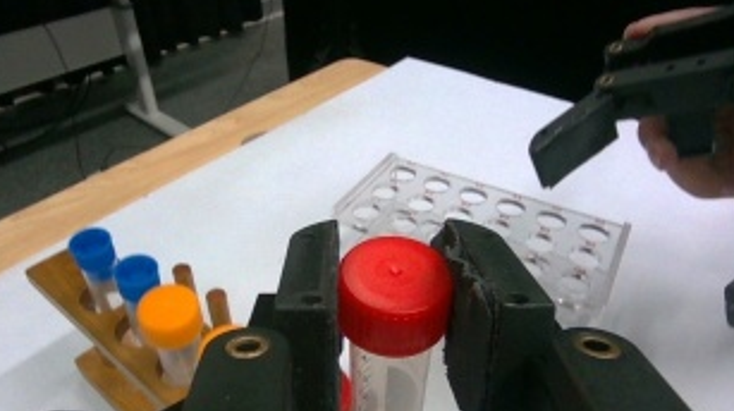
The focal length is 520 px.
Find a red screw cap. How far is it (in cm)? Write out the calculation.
Pixel: (395, 287)
Edge pixels: (395, 237), (395, 357)
Span in pixels = 357 - 237 = 120 px
Physical span ≈ 2.1 cm
Depth = focal length × physical span / span in pixels = 520 × 2.1 / 120 = 9.1 cm
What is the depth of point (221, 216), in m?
0.422
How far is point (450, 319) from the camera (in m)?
0.089
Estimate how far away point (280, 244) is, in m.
0.395
